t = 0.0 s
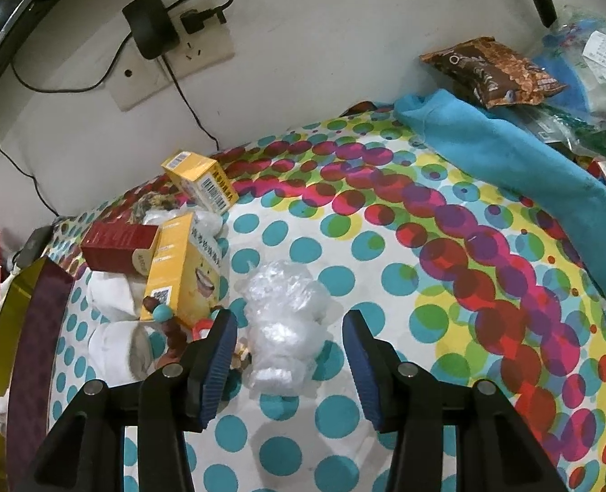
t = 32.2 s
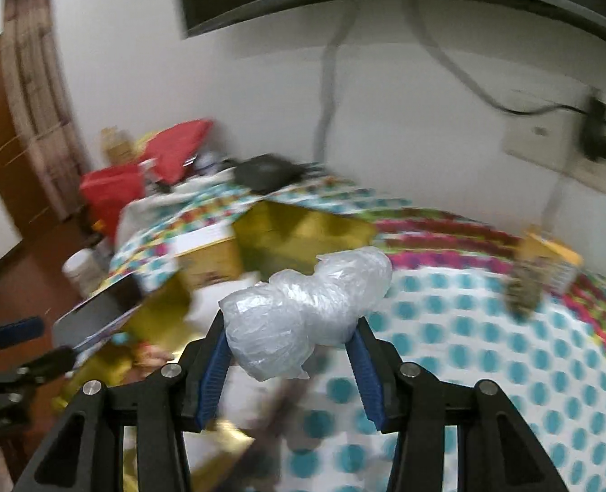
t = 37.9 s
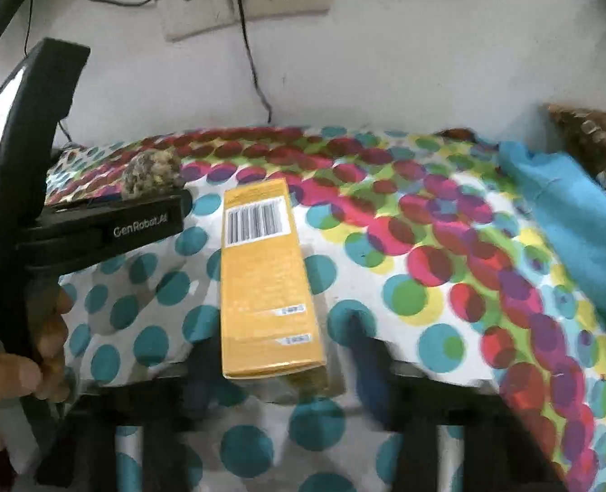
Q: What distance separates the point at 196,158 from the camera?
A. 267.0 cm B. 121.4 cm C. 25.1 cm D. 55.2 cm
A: C
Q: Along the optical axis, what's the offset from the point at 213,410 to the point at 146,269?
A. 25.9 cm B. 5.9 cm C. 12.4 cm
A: B
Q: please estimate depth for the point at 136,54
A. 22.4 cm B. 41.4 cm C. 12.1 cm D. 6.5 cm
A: A
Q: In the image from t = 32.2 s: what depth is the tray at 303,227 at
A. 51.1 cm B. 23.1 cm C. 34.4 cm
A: C
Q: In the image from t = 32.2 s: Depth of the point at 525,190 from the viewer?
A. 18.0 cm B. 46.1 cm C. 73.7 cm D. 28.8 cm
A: D
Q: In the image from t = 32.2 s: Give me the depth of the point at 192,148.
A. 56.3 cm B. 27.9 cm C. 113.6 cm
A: A
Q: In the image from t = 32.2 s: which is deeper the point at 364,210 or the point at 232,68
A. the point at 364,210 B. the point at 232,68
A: B
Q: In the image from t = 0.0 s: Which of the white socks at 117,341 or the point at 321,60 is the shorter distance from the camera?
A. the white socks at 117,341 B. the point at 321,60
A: A
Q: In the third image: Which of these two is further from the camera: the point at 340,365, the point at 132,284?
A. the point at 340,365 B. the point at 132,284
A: B
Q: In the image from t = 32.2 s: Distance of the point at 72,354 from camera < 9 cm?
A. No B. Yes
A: A
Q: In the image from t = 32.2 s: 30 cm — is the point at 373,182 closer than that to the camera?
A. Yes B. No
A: B
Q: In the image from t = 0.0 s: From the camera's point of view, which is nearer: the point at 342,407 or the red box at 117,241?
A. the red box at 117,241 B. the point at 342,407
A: B
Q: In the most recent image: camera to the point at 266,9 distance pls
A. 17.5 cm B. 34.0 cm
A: A
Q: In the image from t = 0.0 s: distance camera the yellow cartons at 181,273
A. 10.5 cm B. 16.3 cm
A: B
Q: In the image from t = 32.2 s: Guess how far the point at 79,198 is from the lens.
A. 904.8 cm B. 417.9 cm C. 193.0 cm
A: C
